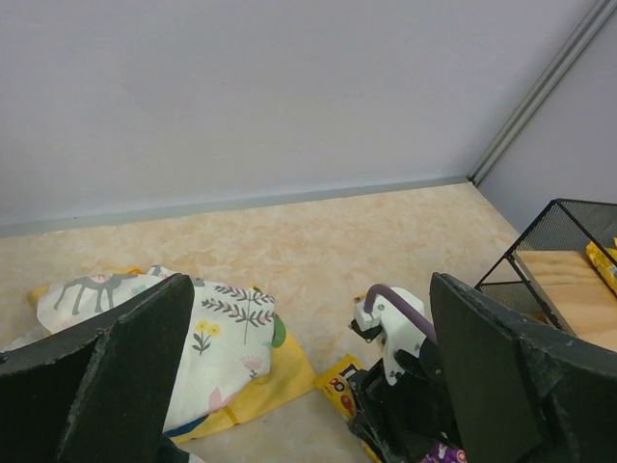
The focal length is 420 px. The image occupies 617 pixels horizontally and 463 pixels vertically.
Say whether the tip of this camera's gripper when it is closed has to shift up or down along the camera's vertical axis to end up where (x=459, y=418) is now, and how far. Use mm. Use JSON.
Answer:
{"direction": "down", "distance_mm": 36}

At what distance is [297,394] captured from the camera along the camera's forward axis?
46.9 centimetres

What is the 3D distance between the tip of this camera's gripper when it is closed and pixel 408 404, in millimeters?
252

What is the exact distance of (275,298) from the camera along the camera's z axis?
55.1 centimetres

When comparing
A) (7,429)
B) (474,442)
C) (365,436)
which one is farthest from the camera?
(365,436)

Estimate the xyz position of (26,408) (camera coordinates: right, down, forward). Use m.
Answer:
(-0.042, 0.026, 0.061)

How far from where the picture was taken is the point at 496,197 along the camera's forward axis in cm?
95.5

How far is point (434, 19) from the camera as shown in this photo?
58.8 centimetres

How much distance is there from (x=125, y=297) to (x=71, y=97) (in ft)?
0.730

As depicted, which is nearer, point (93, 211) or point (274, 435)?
point (274, 435)

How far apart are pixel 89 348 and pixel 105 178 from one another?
515 mm

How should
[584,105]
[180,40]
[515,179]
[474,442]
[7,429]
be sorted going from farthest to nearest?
[515,179] > [584,105] > [180,40] > [474,442] > [7,429]

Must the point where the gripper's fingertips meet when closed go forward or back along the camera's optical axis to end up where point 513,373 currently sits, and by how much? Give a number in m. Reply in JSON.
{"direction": "back", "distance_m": 0.059}

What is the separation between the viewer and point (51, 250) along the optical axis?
495 millimetres

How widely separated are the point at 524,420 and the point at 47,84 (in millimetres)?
497

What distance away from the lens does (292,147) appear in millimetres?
650

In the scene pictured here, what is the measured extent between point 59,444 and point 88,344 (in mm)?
19

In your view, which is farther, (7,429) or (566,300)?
(566,300)

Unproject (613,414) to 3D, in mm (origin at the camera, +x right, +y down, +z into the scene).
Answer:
(46, 27, 62)

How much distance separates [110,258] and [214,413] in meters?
0.231

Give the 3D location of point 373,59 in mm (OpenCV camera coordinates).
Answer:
(93, -246, 593)

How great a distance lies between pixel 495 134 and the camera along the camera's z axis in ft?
2.957

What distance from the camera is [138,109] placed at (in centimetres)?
48.9

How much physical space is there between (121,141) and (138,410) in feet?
1.557

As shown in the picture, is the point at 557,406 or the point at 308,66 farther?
the point at 308,66

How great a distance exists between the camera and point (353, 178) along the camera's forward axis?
78.5cm

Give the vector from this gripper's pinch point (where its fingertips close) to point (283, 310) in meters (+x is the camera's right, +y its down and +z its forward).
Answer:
(-0.033, 0.083, 0.393)
